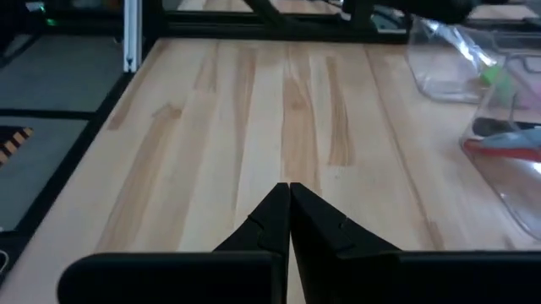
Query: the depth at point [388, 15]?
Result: Roughly 19.4 in.
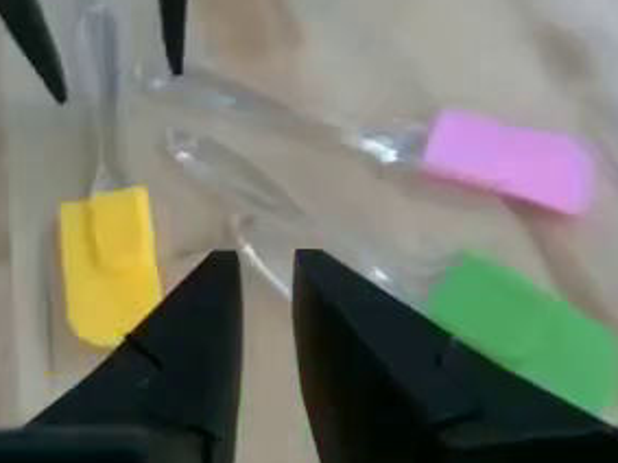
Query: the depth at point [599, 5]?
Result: Roughly 13.3 in.
